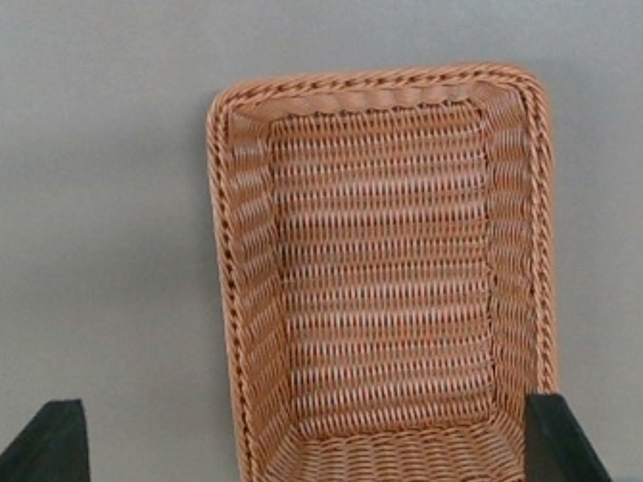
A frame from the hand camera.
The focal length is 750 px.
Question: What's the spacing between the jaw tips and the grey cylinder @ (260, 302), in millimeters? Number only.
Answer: not found

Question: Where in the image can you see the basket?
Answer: (227, 290)

